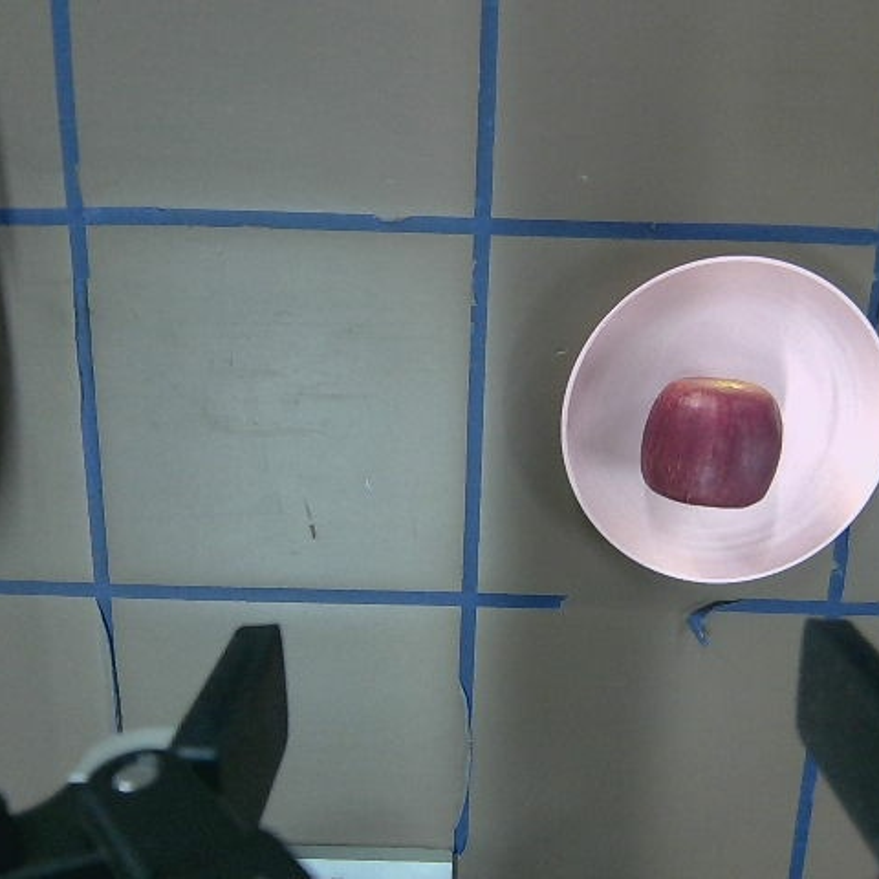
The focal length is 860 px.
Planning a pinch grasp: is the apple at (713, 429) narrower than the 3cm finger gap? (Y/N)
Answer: N
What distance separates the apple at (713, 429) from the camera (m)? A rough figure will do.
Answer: 0.45
